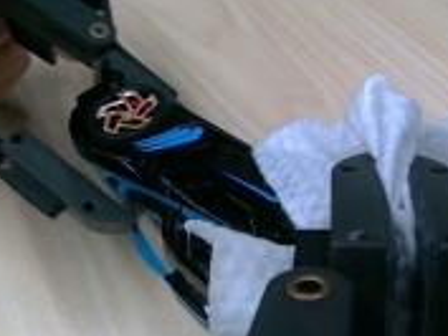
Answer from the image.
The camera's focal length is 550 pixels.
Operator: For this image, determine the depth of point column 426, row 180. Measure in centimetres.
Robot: Close to 8.9cm.
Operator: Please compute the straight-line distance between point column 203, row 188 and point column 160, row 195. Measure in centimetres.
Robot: Approximately 1.5cm.
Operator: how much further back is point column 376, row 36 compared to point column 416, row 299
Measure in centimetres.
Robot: Looks like 17.6cm.
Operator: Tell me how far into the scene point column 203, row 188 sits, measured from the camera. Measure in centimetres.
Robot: Around 16.6cm.
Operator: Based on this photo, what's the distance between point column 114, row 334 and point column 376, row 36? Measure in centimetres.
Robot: Looks like 17.3cm.
